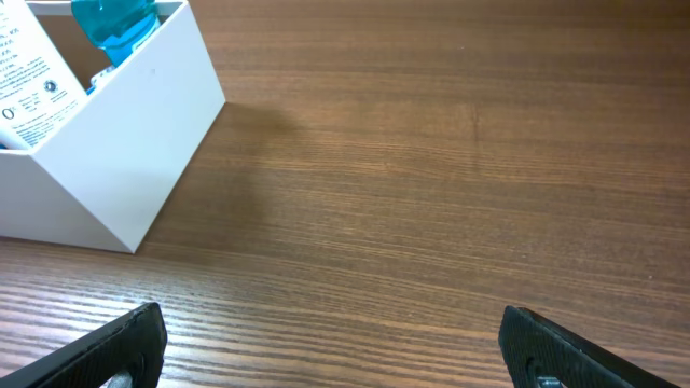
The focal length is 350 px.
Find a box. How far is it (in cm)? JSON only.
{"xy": [87, 184], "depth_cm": 21.1}
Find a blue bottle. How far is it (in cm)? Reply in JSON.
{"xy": [119, 22], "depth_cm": 24.3}
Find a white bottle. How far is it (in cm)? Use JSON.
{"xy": [41, 91], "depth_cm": 20.0}
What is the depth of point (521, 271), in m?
0.228
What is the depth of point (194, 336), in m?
0.216
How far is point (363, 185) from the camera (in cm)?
28.3
